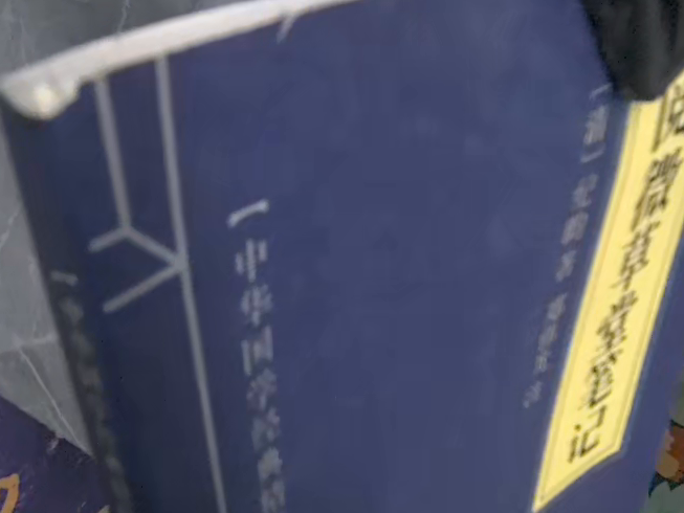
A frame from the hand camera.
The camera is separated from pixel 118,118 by 5.3 centimeters.
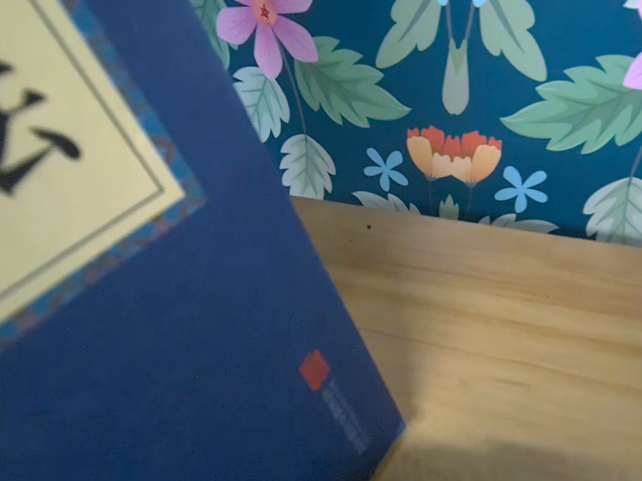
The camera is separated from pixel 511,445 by 10.2 centimeters.
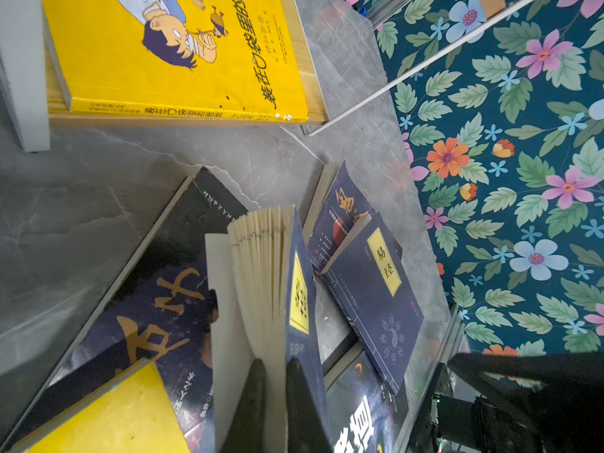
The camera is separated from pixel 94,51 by 13.0 centimeters.
